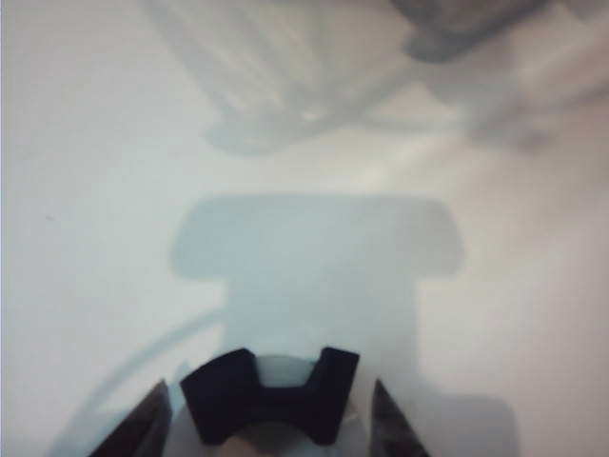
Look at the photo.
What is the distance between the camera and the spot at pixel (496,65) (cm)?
approximately 15.3 centimeters

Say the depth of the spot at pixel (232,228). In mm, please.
approximately 128 millimeters

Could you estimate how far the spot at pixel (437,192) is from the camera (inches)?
approximately 5.4 inches

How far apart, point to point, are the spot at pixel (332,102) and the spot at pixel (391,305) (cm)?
approximately 6.8 centimeters

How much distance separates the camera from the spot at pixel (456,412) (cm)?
approximately 11.9 centimeters

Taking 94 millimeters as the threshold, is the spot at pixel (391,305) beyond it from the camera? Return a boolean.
true

